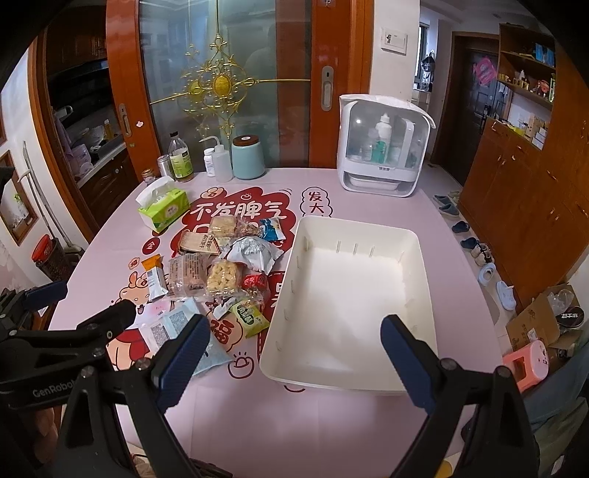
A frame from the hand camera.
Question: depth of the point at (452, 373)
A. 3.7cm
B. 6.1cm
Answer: B

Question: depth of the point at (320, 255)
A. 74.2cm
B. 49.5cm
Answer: B

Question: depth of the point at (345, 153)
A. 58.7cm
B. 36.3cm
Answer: A

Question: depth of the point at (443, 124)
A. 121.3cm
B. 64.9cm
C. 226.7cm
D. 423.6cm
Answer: C

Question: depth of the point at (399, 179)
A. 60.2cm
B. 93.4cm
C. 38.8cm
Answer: A

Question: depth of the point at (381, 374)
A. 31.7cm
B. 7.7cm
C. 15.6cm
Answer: A

